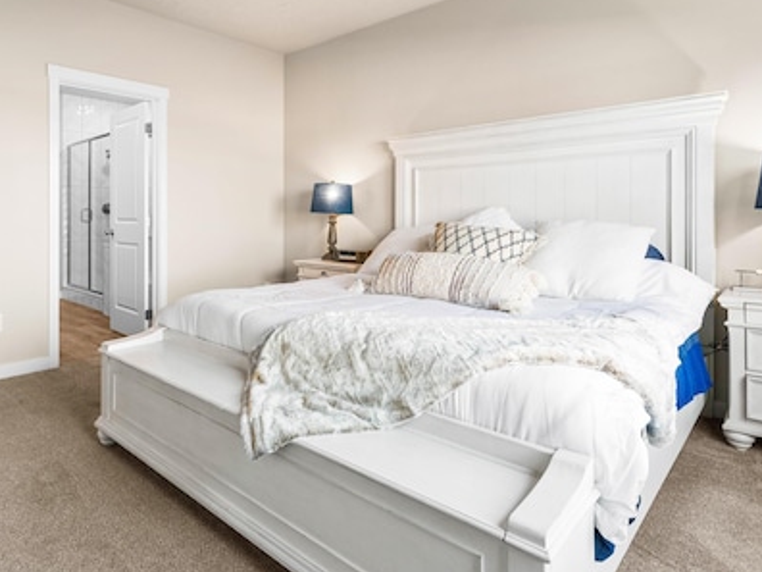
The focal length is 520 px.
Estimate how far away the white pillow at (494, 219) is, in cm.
312.3
